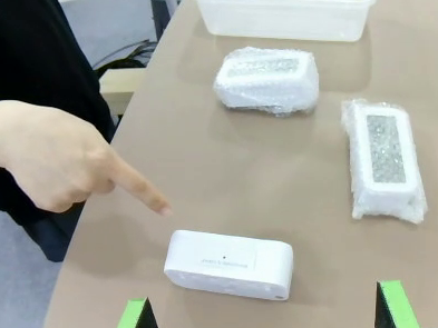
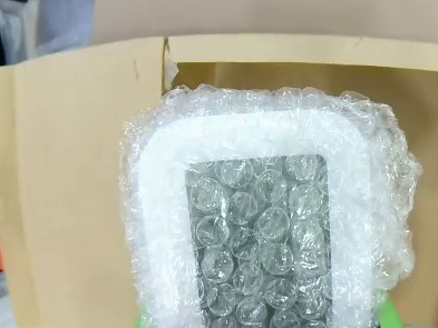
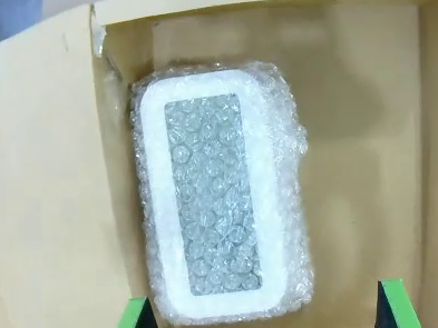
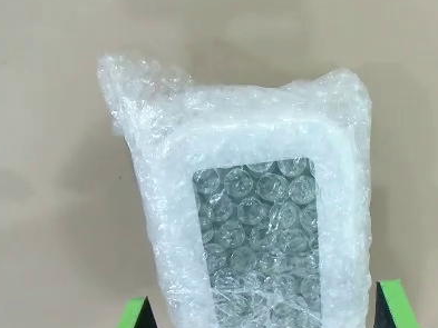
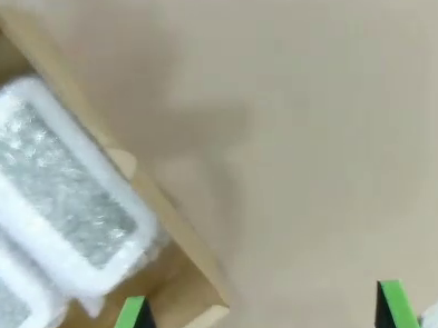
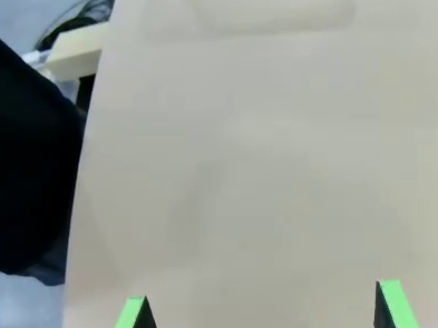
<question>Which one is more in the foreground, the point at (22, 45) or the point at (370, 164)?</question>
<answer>The point at (370, 164).</answer>
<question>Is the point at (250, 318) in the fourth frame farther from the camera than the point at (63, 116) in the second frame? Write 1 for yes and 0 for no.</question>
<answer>0</answer>
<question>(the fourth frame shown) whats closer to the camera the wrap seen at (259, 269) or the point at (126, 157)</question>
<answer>The wrap seen at (259, 269).</answer>
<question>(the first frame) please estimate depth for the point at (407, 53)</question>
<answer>~660 millimetres.</answer>
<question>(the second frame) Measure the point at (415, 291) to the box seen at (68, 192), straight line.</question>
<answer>~259 millimetres.</answer>
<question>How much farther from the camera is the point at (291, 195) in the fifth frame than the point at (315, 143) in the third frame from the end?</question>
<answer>211 millimetres.</answer>
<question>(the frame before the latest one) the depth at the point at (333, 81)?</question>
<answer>~314 millimetres.</answer>
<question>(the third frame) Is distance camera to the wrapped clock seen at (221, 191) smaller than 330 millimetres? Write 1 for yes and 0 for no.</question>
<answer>1</answer>
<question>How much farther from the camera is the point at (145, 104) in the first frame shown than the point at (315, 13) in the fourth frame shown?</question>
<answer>504 millimetres.</answer>
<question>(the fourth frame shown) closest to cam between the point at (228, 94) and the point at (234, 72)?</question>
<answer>The point at (228, 94).</answer>
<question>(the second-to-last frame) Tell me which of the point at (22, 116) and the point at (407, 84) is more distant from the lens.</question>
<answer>The point at (407, 84).</answer>
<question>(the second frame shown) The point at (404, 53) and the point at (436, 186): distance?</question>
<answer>~131 millimetres.</answer>
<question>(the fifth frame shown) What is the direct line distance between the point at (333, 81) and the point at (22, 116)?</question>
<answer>~231 millimetres.</answer>
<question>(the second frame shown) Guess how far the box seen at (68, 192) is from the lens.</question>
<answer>~254 millimetres.</answer>
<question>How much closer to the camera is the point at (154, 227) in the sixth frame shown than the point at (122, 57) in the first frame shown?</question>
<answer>1809 millimetres.</answer>
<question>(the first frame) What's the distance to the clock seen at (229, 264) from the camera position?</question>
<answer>~405 millimetres.</answer>
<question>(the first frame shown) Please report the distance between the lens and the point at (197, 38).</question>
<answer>~763 millimetres.</answer>
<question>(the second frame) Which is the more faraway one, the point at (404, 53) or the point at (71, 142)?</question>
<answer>The point at (71, 142).</answer>
